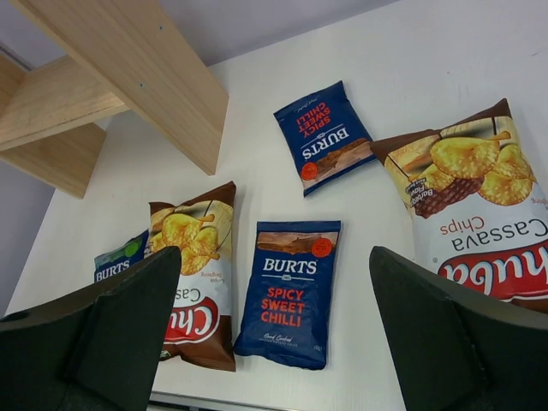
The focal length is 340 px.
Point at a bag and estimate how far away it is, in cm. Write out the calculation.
Location: (288, 300)
Edge pixels: (279, 362), (294, 222)
Apparent span = √((294 − 279)² + (362 − 222)²) = 141 px
Actual span ≈ 19.8 cm
Distance = focal length × actual span / apparent span = 340 × 19.8 / 141 = 47.7 cm
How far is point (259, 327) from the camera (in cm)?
45.3
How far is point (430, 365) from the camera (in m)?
0.092
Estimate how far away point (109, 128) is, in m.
0.893
